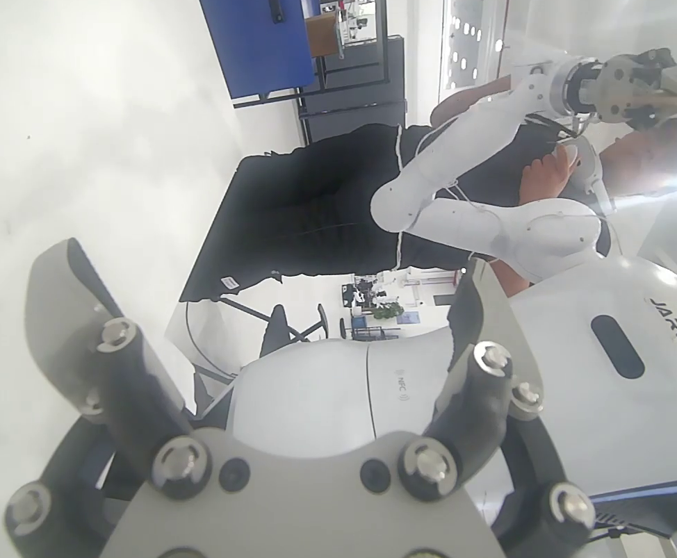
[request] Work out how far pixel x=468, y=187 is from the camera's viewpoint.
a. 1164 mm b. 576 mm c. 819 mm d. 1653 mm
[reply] c. 819 mm
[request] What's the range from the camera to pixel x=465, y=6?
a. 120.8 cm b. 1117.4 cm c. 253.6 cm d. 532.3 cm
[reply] d. 532.3 cm
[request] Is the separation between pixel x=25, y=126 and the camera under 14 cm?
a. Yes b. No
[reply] b. No
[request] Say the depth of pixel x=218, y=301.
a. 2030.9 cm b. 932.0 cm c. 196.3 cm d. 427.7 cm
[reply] c. 196.3 cm
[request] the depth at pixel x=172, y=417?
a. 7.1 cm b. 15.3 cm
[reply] a. 7.1 cm
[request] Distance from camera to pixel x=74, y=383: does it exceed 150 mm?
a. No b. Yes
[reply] a. No
